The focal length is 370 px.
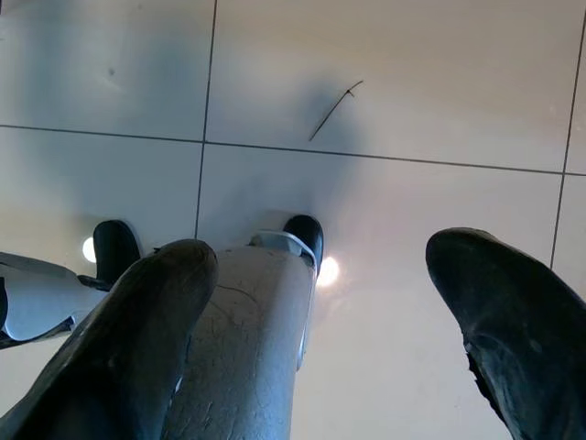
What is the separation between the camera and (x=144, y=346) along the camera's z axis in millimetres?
65

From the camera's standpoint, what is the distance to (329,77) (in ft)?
1.93

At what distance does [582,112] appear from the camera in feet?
1.91

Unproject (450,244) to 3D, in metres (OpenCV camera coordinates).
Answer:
(0.038, 0.007, 0.090)

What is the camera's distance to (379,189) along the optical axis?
600 mm

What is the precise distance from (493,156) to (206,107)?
0.47m

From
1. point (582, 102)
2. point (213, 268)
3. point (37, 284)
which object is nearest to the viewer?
point (213, 268)

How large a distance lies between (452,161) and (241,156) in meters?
0.34

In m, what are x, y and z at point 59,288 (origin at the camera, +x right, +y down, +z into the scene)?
(-0.252, 0.080, 0.399)

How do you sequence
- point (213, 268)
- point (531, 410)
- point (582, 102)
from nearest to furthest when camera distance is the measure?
1. point (531, 410)
2. point (213, 268)
3. point (582, 102)

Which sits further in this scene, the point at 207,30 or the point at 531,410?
the point at 207,30

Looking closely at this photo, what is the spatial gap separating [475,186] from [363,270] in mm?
226

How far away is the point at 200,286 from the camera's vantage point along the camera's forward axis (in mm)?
90

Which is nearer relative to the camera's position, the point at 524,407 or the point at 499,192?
the point at 524,407

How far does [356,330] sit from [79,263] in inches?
19.35

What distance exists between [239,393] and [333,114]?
21.16 inches

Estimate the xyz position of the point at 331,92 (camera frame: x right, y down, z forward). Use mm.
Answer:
(63, -194, 590)

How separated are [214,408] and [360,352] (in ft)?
1.86

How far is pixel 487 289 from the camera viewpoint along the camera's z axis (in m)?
0.08

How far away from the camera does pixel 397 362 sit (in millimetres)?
617

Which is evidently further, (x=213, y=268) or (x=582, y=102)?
(x=582, y=102)

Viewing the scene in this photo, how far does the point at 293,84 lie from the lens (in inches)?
23.40

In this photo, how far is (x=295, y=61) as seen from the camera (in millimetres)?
591
